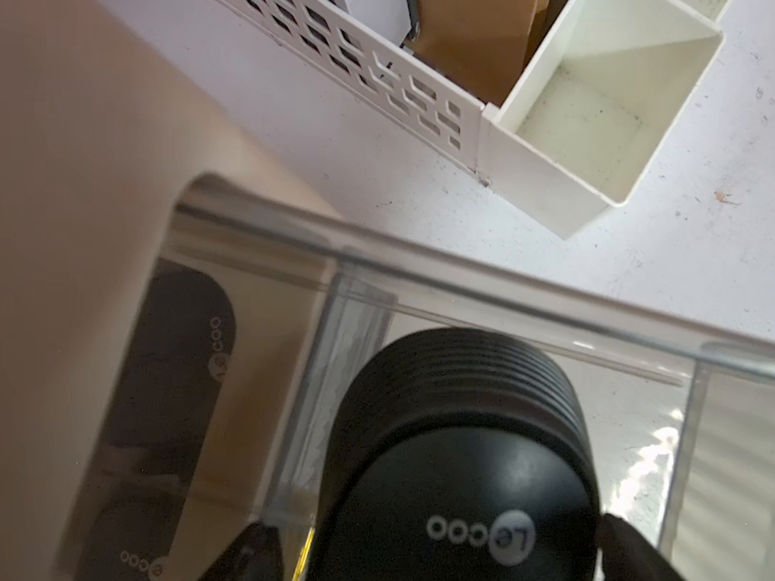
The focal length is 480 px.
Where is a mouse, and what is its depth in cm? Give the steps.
Location: (458, 422)
Opposite edges: (318, 511), (595, 551)
Apparent size = √((595 - 318)² + (551 - 511)²) = 280 px
Physical size ≈ 5.3 cm
Depth = focal length · physical size / apparent size = 480 · 5.3 / 280 = 9.1 cm
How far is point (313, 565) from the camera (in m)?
0.09
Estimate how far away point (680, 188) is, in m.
0.28
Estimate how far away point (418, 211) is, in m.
0.29
